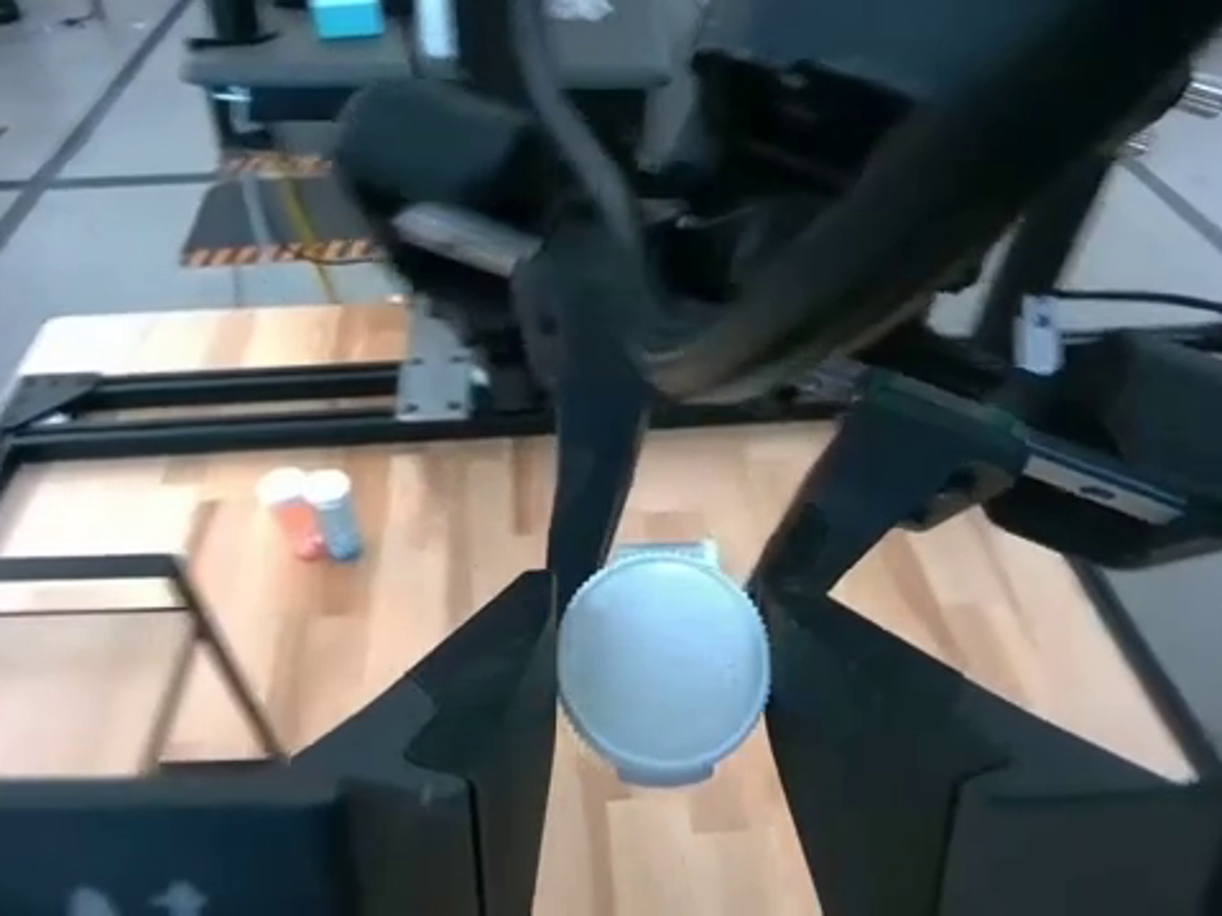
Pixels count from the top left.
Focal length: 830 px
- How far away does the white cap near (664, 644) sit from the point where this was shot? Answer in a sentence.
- Looking through the camera, the white cap near (664, 644) is about 97 millimeters away.
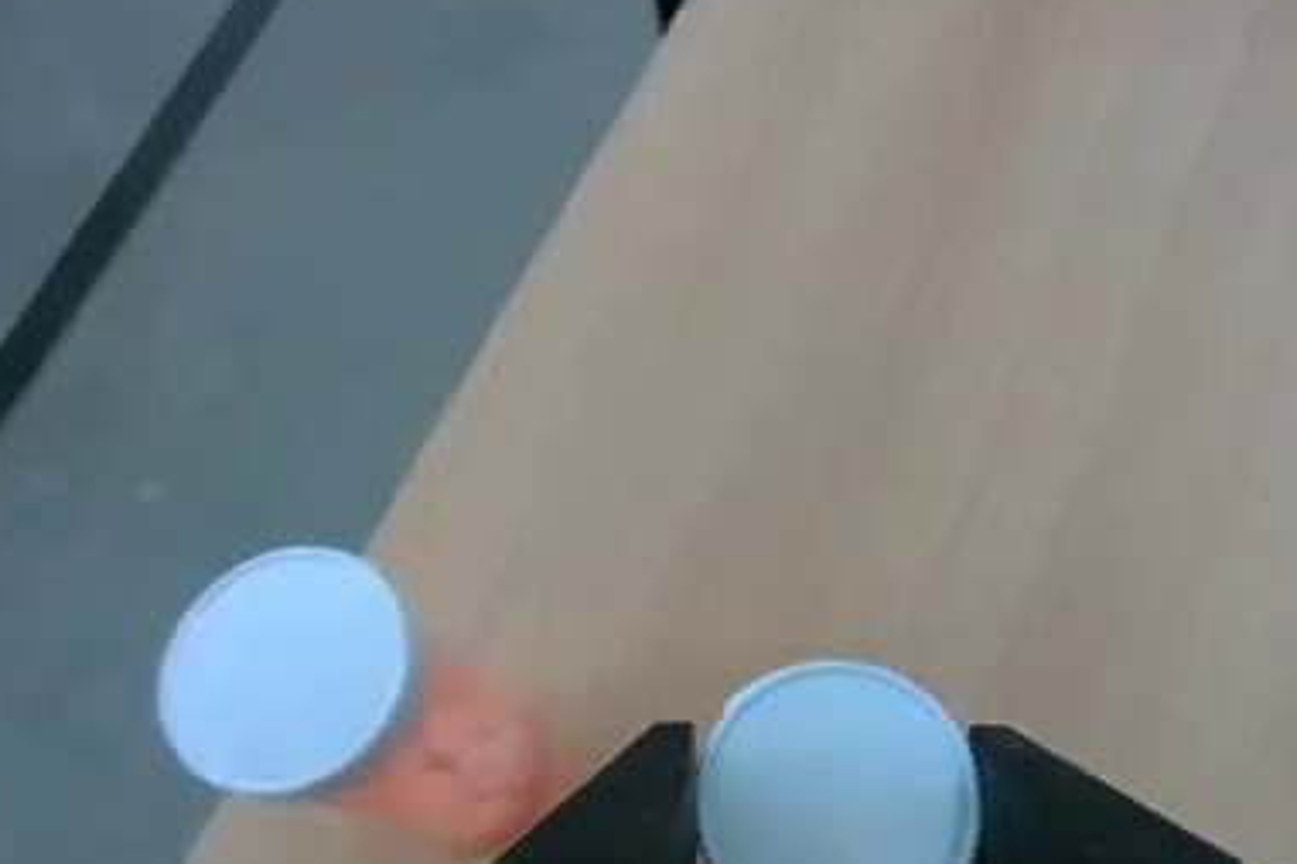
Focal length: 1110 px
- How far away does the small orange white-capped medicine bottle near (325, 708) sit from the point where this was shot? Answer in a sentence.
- Looking through the camera, the small orange white-capped medicine bottle near (325, 708) is about 108 millimeters away.
